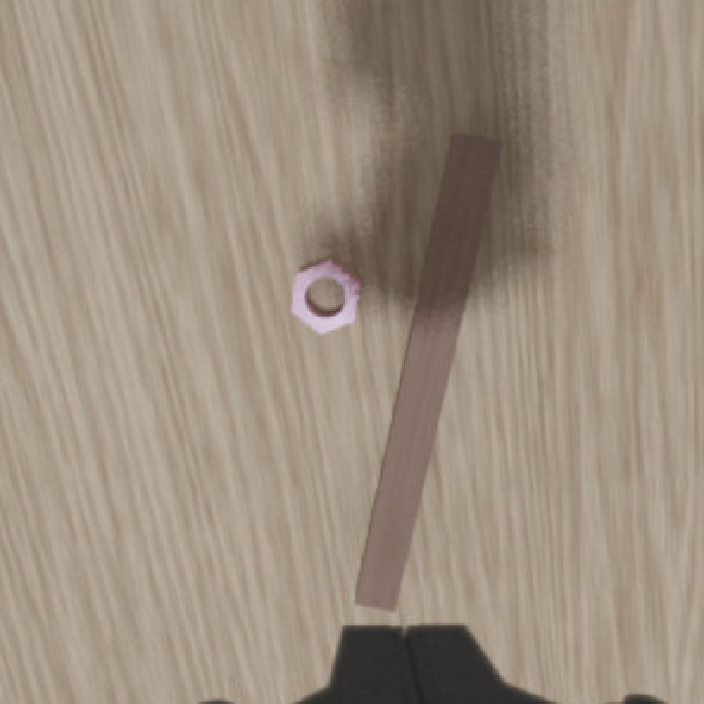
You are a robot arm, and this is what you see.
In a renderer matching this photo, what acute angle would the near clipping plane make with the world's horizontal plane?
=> 12 deg
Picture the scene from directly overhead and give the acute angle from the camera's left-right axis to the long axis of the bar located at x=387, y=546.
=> 79 deg
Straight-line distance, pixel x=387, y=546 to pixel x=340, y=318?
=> 0.101 metres
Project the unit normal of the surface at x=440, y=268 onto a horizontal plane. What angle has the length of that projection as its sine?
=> 0 deg
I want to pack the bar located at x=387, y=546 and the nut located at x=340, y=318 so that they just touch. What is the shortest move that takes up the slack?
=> 0.023 metres
